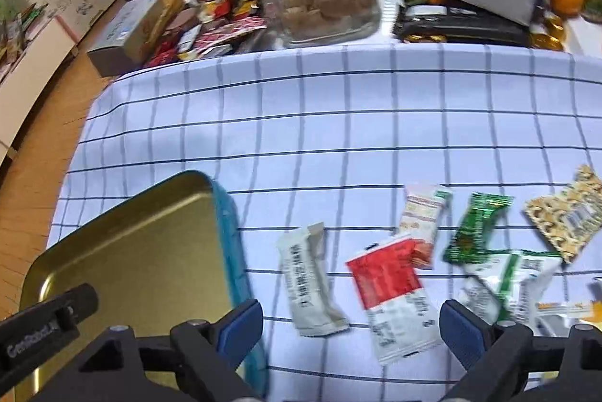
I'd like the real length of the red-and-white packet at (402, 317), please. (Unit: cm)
About 7.6 cm.
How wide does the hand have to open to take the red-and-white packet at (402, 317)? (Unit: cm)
Probably around 4.0 cm.
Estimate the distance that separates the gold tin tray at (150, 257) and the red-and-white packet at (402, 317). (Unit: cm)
Close to 23.5 cm.
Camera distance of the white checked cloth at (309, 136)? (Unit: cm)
30.5 cm from the camera.
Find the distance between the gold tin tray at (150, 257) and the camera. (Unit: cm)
It's about 29.3 cm away.
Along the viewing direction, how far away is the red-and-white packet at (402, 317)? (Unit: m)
0.218 m or so.
